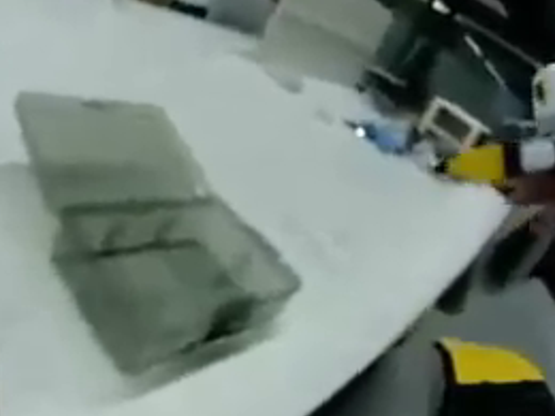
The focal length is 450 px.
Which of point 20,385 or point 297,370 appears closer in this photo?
point 20,385

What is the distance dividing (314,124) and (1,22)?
2.314ft

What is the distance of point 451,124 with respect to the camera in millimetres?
1353

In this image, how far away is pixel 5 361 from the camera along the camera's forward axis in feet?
0.71

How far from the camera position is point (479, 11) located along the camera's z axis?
4704mm

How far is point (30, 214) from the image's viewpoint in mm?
325

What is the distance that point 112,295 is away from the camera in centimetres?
27.7

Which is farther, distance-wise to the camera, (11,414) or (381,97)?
(381,97)

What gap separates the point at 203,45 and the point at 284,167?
619 mm

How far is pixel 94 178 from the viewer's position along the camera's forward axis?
0.34 meters

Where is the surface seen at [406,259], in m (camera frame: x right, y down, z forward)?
(0.194, 0.079, 0.662)

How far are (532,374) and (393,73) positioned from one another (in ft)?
7.29

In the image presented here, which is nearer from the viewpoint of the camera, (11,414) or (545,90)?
(11,414)

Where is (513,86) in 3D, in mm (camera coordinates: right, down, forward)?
(2882, -1343, 4801)

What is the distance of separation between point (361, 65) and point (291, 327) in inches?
61.43

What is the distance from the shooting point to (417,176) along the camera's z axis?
45.82 inches

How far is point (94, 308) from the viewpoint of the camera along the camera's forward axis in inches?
11.36

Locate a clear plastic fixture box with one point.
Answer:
[176, 276]
